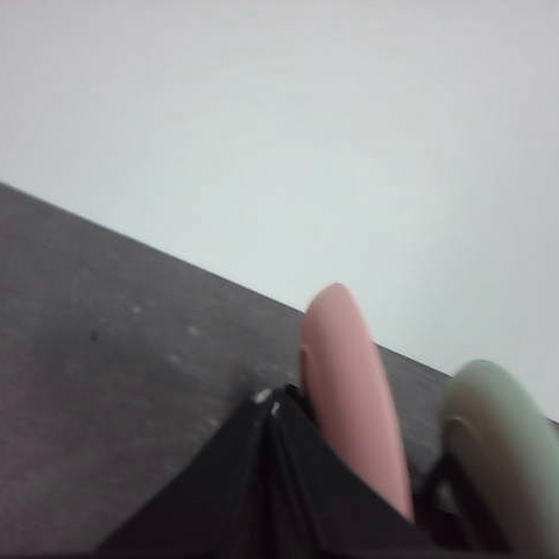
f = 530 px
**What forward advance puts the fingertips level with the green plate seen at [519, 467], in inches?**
6.4 inches

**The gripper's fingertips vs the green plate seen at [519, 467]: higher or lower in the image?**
higher

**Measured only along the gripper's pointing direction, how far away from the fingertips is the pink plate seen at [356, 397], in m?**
0.146 metres

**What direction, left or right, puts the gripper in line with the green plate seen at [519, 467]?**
right

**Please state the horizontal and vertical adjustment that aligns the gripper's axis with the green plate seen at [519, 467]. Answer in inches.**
6.1 inches to the right; 6.0 inches down

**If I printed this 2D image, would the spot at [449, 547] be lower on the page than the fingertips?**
yes

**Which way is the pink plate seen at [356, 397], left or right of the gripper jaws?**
right

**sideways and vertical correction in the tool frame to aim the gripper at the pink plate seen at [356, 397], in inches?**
1.9 inches to the right; 3.6 inches down

